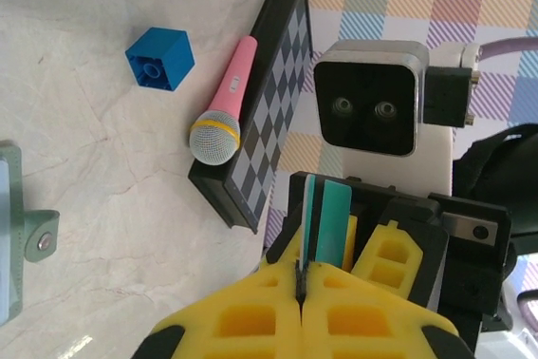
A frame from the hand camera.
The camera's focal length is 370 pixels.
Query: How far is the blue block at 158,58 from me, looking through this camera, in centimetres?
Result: 28.0 cm.
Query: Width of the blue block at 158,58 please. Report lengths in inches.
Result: 2.0 in.
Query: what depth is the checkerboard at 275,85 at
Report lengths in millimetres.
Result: 516 mm.
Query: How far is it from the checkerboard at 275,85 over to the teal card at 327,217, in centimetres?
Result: 41.6 cm.
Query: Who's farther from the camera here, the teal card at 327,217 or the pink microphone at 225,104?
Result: The pink microphone.
